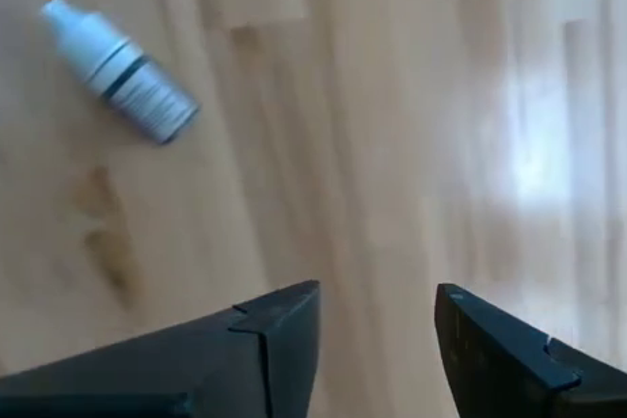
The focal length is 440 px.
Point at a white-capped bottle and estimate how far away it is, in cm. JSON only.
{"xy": [114, 68], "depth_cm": 12.9}
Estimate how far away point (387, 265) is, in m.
0.22
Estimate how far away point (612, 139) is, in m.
0.32
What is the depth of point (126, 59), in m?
0.13
